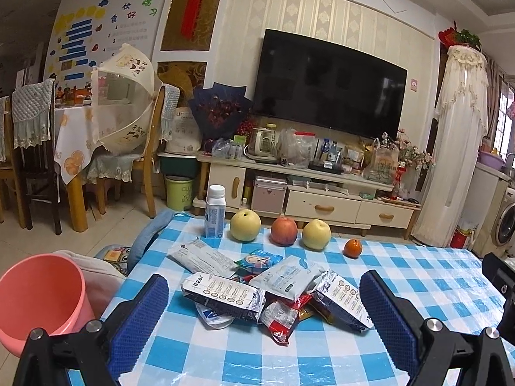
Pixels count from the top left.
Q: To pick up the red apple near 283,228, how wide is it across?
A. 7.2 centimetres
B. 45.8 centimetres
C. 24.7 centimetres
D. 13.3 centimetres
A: A
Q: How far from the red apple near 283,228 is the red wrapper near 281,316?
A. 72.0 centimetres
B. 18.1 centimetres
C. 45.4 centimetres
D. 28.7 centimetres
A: D
